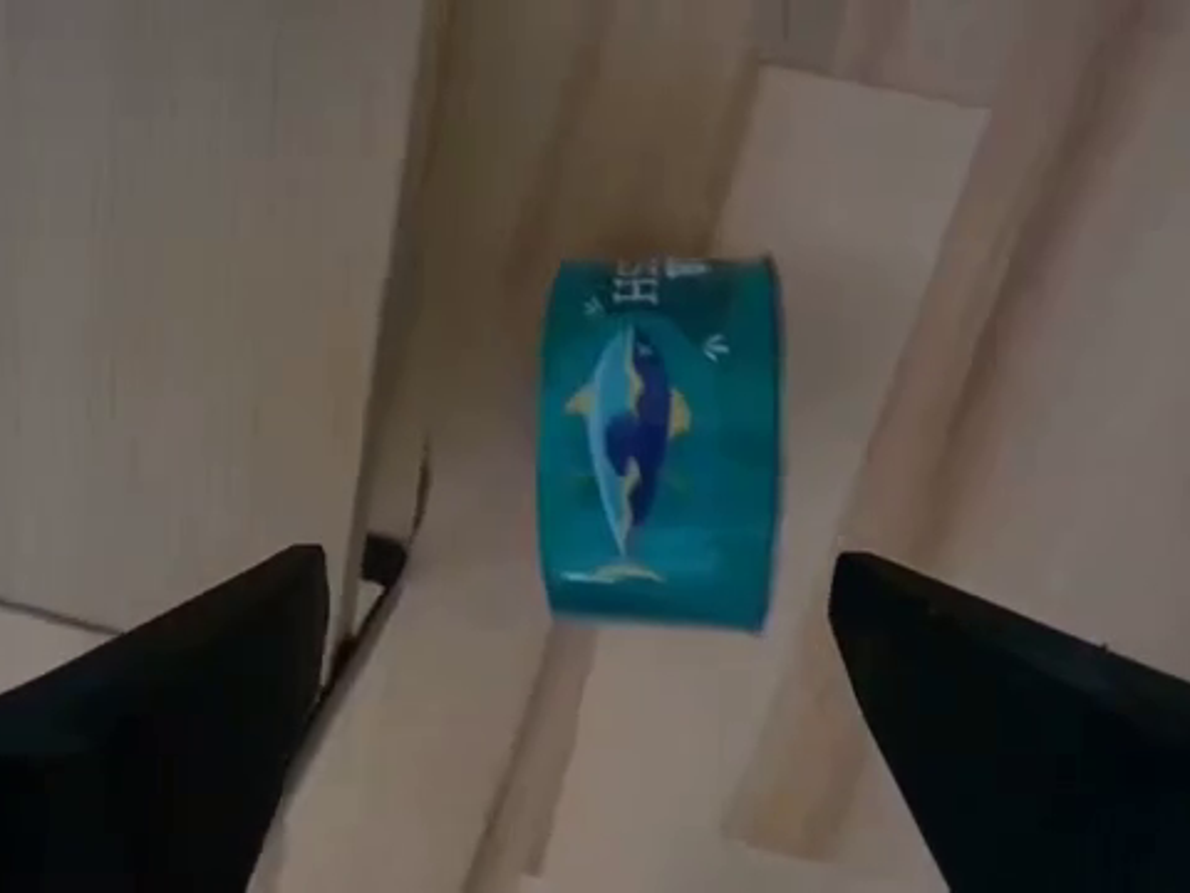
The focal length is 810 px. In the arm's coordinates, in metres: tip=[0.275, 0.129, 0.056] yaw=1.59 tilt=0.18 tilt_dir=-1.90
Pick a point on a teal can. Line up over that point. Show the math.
Teal can: pixel (660, 467)
Going straight down, the gripper lands at: (604, 574)
Offset right in the image ≈ 0.007 m
Offset up in the image ≈ 0.017 m
Image right, in the arm's axes = (cos(yaw), sin(yaw)) = (cos(1.59), sin(1.59)) = (-0.019, 1.000)
Image up, in the arm's axes = (-sin(yaw), cos(yaw)) = (-1.000, -0.019)
Move = offset right × image right + offset up × image up = 0.007 × (-0.019, 1.000) + 0.017 × (-1.000, -0.019) = (-0.017, 0.007) m
Target = tip + move = (0.275, 0.129) + (-0.017, 0.007) = (0.258, 0.136) m
Length of the move = √((-0.017)² + 0.007²) = 0.018 m
Lined up before the move (within 0.02 m)? 0.018 < 0.02, so yes
